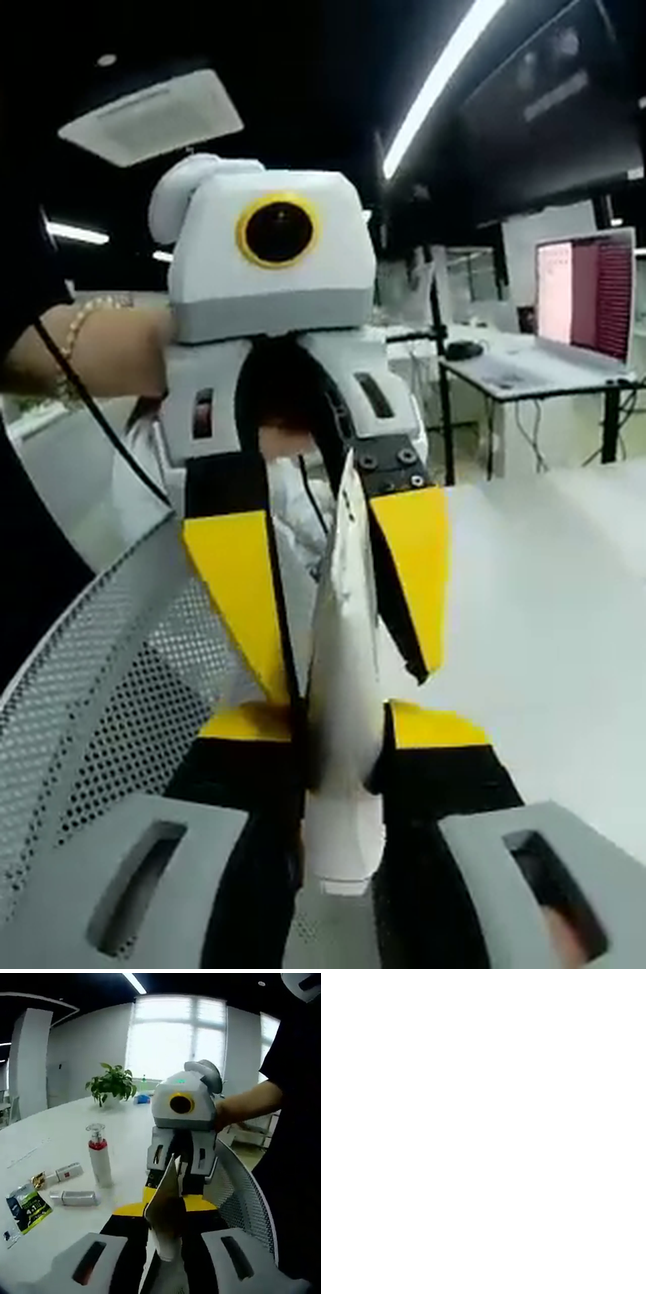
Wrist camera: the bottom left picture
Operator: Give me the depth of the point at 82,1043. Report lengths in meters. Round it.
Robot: 2.35 m
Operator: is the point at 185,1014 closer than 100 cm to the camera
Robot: nope
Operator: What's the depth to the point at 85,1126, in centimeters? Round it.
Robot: 69 cm
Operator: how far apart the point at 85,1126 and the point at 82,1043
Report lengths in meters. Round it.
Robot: 2.93 m
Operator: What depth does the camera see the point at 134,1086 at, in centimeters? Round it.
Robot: 113 cm
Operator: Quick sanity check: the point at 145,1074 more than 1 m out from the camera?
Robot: yep
